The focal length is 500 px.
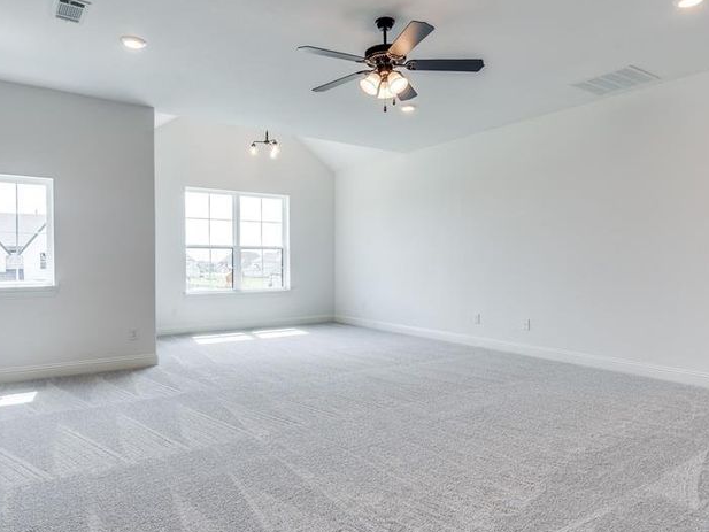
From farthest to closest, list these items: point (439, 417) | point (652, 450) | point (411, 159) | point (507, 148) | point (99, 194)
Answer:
point (411, 159)
point (507, 148)
point (99, 194)
point (439, 417)
point (652, 450)

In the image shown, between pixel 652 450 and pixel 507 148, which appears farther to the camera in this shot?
pixel 507 148

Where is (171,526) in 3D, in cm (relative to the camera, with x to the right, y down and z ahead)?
(-77, 110, 207)

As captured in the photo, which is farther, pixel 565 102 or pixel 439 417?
pixel 565 102

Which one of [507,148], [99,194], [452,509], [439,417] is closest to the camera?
[452,509]

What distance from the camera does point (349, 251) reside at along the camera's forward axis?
8.87 metres

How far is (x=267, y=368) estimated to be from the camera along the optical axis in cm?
522

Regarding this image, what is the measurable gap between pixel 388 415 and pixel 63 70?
397cm

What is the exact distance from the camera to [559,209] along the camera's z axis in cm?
557

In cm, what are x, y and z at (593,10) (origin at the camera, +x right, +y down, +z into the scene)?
(156, -166, 329)

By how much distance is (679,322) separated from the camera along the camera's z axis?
4.60 metres

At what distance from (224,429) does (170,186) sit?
5.08 m

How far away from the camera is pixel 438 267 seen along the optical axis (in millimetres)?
7075

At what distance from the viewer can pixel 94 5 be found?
3112mm

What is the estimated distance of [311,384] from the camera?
179 inches

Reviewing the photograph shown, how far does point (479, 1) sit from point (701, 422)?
3.20 m

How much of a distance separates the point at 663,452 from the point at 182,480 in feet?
8.96

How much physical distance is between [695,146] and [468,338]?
328cm

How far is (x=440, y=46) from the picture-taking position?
12.4 ft

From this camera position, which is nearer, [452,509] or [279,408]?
[452,509]

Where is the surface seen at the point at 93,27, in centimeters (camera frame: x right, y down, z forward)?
(-183, -167, 342)

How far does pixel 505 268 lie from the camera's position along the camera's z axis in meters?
6.14

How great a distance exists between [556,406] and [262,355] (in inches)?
132
